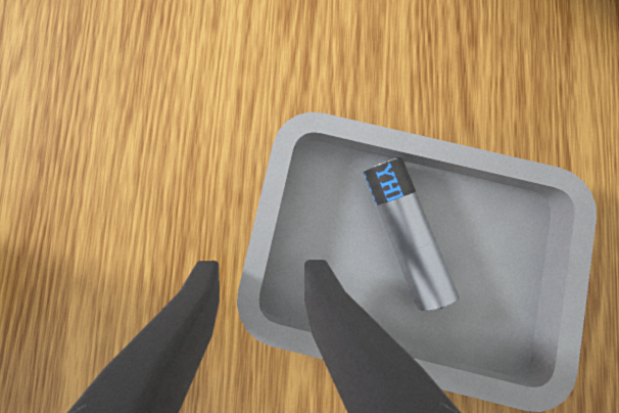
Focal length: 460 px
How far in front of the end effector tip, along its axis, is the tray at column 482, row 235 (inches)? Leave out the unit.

0.7

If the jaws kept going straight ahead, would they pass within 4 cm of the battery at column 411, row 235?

No

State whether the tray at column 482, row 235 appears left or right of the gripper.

right

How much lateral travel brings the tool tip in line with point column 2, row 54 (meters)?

0.101 left

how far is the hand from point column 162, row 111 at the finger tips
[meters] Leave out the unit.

0.074

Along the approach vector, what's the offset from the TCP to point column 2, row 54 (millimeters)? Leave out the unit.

41

